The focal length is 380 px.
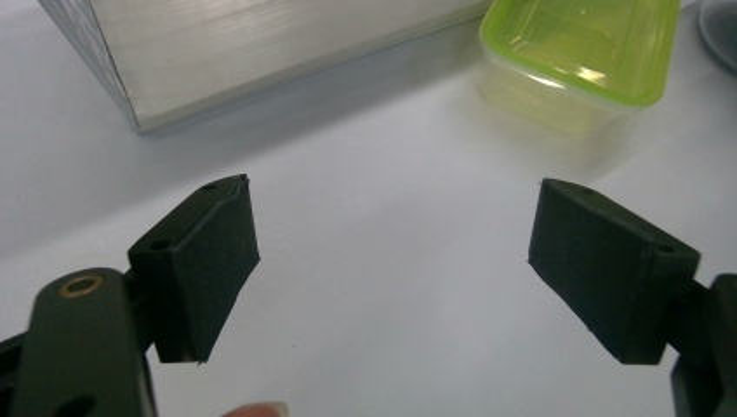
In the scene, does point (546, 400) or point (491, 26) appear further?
point (491, 26)

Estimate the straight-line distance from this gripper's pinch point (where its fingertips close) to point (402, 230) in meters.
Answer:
0.11

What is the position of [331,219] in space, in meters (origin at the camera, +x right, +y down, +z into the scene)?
(-0.021, 0.006, 0.217)

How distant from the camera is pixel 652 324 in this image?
0.245 feet

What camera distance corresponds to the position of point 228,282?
0.09m

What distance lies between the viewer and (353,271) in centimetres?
20.4

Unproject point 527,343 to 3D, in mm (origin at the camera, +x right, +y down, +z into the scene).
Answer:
(82, 69, 193)

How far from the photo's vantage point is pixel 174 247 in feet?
0.23

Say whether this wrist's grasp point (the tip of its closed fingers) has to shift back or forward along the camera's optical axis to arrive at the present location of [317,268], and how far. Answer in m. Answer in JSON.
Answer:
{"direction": "forward", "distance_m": 0.095}

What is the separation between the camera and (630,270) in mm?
75

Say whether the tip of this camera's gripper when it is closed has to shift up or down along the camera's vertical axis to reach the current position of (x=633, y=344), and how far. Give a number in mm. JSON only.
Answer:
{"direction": "down", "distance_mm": 33}

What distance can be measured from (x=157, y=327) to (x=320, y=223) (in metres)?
0.14

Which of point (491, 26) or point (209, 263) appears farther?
point (491, 26)

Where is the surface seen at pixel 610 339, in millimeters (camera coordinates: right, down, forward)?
(52, 28, 81)

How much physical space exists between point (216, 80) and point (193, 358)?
20.7 centimetres

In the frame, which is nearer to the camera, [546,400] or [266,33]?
[546,400]

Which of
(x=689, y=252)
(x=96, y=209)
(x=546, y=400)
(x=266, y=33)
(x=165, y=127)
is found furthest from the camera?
(x=266, y=33)

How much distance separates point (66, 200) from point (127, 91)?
74 mm

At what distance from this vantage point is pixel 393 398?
0.579ft

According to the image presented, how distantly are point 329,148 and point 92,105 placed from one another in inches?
6.09

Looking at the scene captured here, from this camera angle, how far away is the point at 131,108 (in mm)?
222

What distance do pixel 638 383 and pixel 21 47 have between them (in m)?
0.43

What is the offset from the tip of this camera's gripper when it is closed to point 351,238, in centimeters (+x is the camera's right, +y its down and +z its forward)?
(-1.4, 2.2, 10.5)

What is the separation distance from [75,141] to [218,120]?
0.08m

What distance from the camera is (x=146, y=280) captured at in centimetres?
7.1

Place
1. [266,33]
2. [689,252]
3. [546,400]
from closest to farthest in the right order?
[689,252], [546,400], [266,33]

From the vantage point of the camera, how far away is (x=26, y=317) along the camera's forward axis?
180 mm
